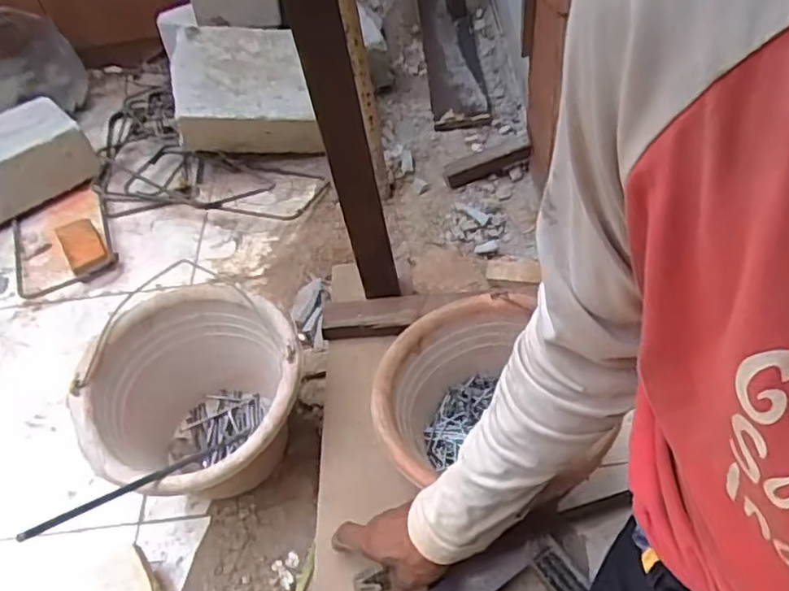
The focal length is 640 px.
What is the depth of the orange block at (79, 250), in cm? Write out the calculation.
Edges: (69, 222), (90, 271)
Real size ≈ 8.9 cm
Size in pixels = √((90 − 69)² + (271 − 222)²) = 53 px
Distance from the camera = focal length × real size / size in pixels = 640 × 8.9 / 53 = 107.5 cm
